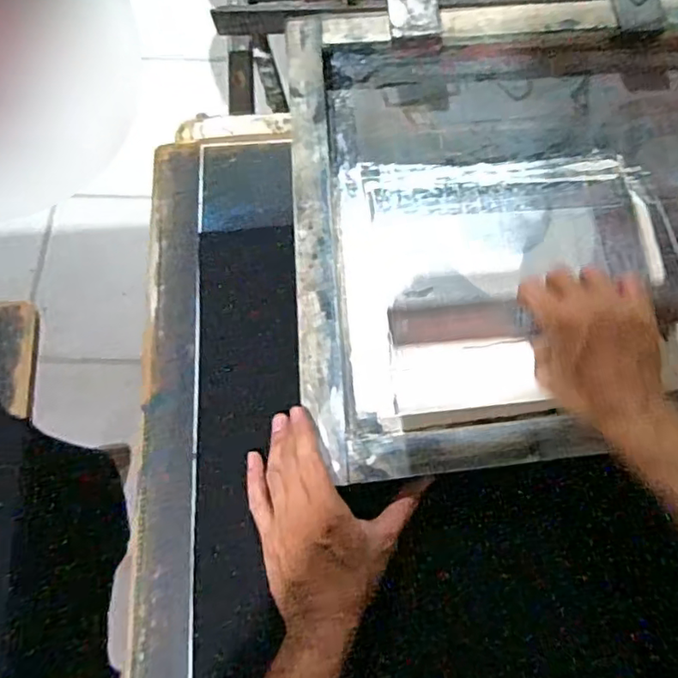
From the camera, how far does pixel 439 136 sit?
0.57 metres

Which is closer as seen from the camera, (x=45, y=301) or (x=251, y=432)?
(x=251, y=432)

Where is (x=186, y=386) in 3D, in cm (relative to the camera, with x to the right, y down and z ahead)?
(-13.5, 4.0, 55.3)

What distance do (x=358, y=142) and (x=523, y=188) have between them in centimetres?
18.2

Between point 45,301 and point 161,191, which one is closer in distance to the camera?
point 161,191

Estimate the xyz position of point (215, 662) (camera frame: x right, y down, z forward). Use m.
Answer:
(-0.094, 0.258, 0.516)

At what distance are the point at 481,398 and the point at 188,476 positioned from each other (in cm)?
26.9

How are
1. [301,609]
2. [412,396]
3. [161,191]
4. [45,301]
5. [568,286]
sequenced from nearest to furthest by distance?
[568,286], [301,609], [412,396], [161,191], [45,301]

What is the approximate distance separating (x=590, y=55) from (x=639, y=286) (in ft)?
0.86

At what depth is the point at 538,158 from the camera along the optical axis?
0.56m

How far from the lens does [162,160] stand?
0.59 metres

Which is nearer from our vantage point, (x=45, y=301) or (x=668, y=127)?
(x=668, y=127)

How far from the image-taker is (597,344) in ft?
1.26

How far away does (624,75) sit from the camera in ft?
1.79

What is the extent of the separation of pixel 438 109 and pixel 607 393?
35.9cm

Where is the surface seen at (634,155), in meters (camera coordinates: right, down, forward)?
(0.315, -0.194, 0.542)

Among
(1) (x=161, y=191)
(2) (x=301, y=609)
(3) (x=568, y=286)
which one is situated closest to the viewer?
(3) (x=568, y=286)

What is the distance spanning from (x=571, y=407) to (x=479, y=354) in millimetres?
138

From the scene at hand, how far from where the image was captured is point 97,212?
4.926 feet

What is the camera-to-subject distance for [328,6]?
0.58 metres

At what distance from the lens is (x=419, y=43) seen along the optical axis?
1.826ft

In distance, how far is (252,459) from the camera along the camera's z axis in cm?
52.7

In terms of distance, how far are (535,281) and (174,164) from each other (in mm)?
384
